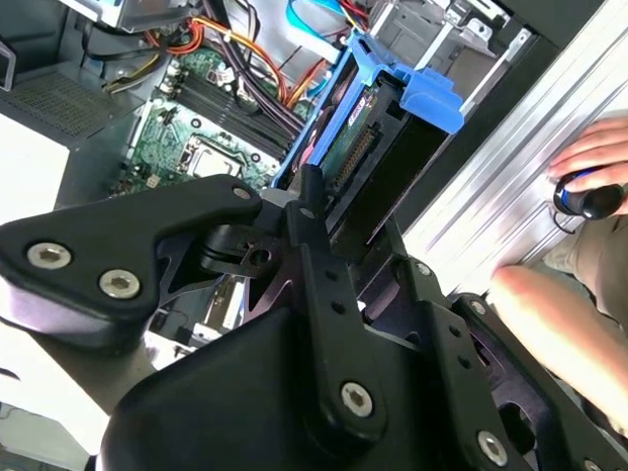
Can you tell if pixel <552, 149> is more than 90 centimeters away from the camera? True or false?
False.
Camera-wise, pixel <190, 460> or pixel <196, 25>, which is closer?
pixel <190, 460>
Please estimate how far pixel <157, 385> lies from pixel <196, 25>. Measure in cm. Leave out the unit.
36.4
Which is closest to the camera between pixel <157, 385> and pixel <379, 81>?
pixel <157, 385>
